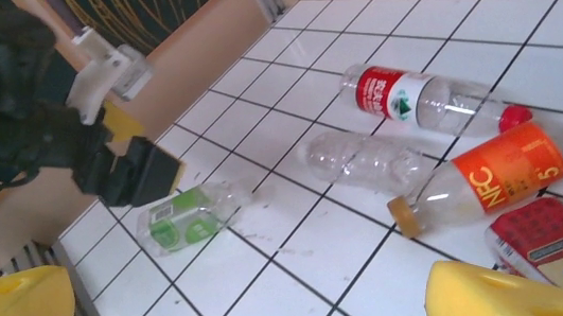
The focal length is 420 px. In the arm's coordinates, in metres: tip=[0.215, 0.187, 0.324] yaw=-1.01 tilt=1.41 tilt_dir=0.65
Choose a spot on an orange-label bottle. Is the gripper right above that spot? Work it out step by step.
Orange-label bottle: at (505, 170)
Going straight down, the gripper lands: below the image
Error right in the image ≈ 0.125 m
Error up in the image ≈ 0.216 m
Image right, in the arm's axes = (cos(yaw), sin(yaw)) = (cos(-1.01), sin(-1.01)) = (0.532, -0.847)
Image up, in the arm's axes = (-sin(yaw), cos(yaw)) = (0.847, 0.532)
Move = error right * image right + error up * image up = 0.125 * (0.532, -0.847) + 0.216 * (0.847, 0.532) = (0.249, 0.009) m
Goal = tip + move = (0.215, 0.187) + (0.249, 0.009) = (0.464, 0.196) m
Distance to move = sqrt(0.249^2 + 0.009^2) = 0.249 m
Lined up (within 0.02 m)? 0.249 >= 0.02, so no
